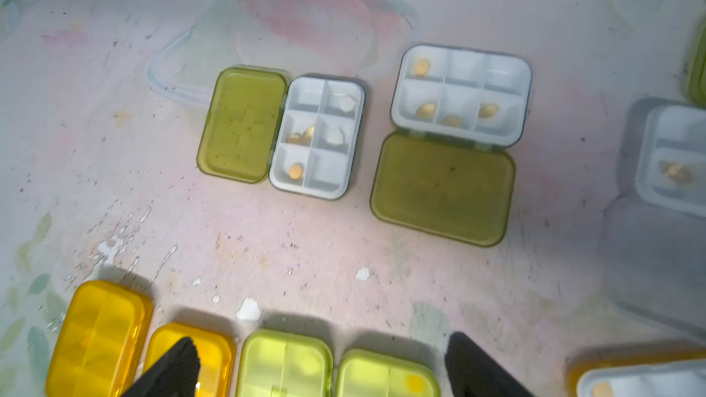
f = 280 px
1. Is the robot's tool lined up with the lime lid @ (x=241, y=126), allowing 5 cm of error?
no
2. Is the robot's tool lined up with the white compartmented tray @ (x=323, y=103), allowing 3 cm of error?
no
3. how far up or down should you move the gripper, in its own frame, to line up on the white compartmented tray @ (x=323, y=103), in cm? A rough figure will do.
up by 4 cm
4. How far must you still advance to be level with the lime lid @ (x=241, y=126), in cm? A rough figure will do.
roughly 20 cm
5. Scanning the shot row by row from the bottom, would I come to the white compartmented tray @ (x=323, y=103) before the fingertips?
no
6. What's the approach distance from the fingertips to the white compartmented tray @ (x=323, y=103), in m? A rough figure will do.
roughly 0.19 m
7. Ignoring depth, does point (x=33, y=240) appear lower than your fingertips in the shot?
no
